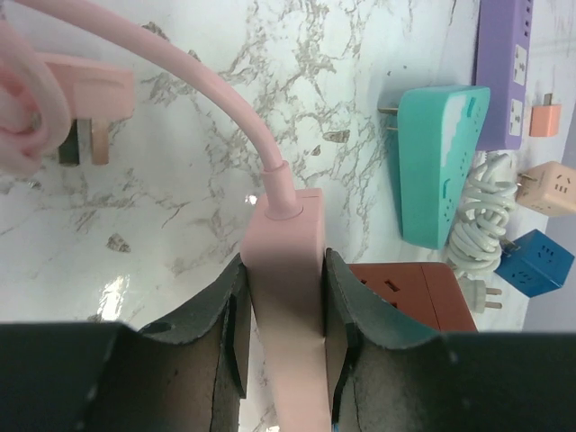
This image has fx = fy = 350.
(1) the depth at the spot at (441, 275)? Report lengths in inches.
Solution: 6.6 inches or so.
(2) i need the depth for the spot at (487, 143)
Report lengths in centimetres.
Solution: I'd say 34.5 centimetres.
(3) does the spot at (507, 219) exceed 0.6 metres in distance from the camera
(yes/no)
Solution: no
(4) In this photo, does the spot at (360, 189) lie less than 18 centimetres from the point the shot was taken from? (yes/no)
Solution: no
